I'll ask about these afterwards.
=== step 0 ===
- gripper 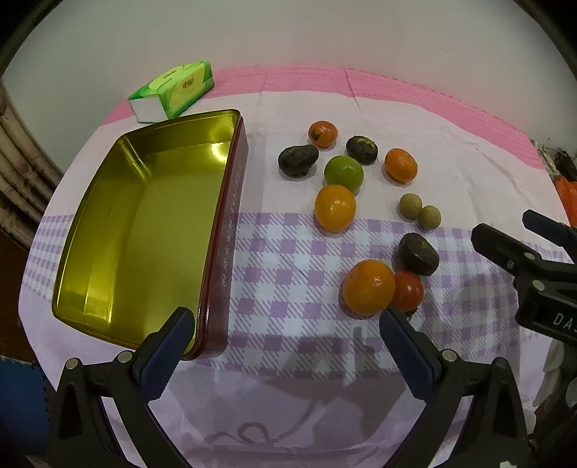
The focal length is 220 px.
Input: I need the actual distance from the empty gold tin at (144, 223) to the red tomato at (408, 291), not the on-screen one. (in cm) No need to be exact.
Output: 25 centimeters
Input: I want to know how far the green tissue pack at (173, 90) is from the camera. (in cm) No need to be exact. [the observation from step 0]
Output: 25 centimeters
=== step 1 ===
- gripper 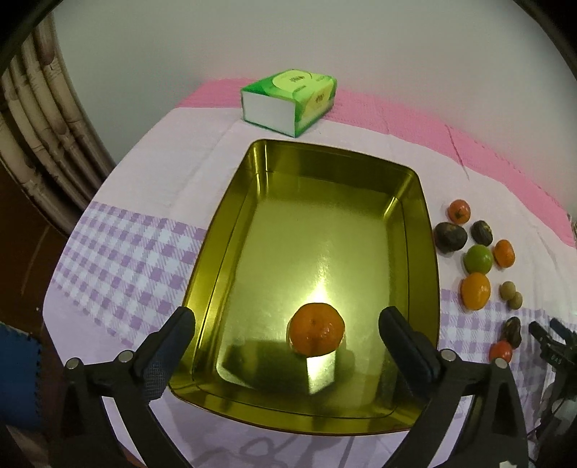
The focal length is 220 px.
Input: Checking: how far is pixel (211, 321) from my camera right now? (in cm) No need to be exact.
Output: 17 centimeters
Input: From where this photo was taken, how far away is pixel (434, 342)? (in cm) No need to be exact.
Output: 12 centimeters
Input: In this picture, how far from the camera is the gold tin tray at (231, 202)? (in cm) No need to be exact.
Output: 19 centimeters
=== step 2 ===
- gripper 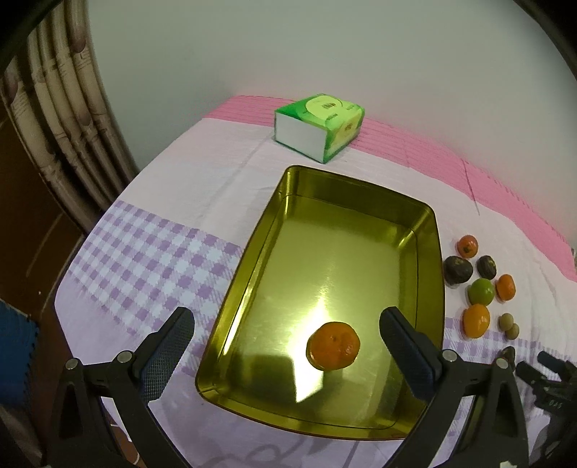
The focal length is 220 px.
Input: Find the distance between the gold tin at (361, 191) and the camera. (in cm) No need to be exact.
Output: 23 centimeters
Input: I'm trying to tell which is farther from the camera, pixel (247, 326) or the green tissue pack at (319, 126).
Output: the green tissue pack at (319, 126)
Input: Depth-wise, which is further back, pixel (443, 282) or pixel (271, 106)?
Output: pixel (271, 106)
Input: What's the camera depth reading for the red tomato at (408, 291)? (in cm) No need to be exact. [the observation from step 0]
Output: 14 centimeters
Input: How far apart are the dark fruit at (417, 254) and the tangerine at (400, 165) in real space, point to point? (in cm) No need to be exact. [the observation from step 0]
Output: 10 centimeters
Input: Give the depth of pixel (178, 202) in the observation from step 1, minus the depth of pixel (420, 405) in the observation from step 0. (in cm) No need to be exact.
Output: 10 centimeters
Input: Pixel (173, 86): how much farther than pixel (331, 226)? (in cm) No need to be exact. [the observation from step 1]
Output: 21 centimeters
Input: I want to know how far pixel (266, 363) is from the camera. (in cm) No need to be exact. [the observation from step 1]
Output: 15 centimeters
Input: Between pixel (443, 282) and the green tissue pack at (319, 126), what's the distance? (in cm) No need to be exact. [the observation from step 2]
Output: 24 centimeters
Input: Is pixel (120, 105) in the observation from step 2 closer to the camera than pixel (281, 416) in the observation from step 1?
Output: no
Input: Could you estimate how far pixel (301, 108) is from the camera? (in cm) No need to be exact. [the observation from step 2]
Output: 28 centimeters
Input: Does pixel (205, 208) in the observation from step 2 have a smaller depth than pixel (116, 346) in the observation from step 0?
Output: no
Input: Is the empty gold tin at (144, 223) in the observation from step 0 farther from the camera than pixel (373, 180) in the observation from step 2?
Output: no
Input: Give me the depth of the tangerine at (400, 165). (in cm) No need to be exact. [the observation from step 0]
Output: 20 centimeters
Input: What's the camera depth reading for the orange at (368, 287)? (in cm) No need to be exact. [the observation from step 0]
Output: 14 centimeters
